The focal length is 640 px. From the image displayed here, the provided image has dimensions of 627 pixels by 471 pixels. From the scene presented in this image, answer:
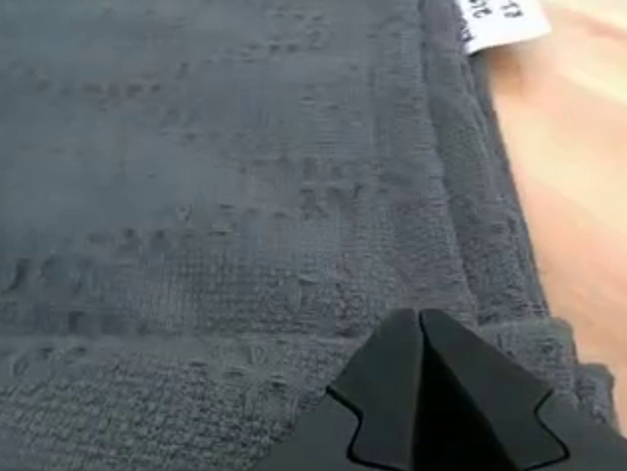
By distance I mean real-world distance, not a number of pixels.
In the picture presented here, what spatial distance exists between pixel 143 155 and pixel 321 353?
7.8 cm

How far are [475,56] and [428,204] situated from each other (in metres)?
0.080

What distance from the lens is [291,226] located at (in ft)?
0.491

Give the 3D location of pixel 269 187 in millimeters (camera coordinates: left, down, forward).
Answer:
(10, -12, 160)

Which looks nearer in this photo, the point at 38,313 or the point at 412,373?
the point at 412,373

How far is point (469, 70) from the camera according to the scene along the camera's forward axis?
0.196 m

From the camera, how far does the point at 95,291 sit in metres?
0.140

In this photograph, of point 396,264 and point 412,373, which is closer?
point 412,373

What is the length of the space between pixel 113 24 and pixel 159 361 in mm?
134

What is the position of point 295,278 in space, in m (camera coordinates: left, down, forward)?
(0.004, 0.009, 0.139)

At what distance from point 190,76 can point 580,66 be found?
0.421 ft

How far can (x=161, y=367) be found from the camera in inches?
4.90

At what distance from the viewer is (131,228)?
15.1cm

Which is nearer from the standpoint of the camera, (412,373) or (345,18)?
(412,373)

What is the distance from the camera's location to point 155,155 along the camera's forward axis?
0.558ft

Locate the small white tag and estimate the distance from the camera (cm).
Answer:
(495, 8), 22.0 cm

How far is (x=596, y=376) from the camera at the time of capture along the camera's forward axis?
118mm

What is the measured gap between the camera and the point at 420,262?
0.140 metres
